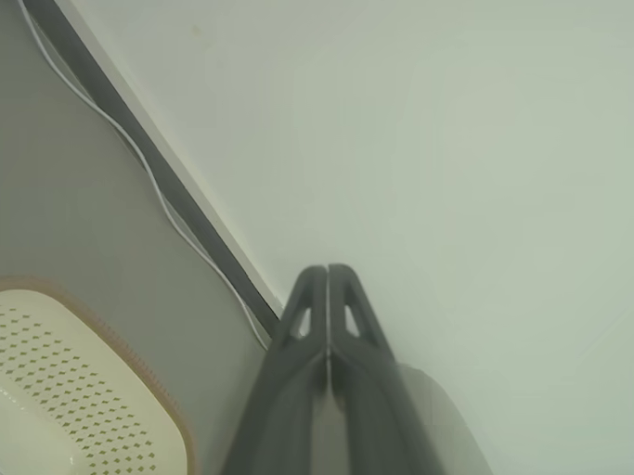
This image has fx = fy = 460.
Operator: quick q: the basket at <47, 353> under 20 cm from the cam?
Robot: no
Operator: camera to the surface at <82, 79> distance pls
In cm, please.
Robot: 70.5 cm
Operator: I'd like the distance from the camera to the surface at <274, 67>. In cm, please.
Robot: 64.5 cm
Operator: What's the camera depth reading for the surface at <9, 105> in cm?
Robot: 59.2 cm
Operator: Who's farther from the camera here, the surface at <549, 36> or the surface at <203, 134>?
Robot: the surface at <203, 134>
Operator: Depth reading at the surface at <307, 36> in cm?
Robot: 61.0 cm
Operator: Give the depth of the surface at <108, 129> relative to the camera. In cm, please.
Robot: 73.0 cm
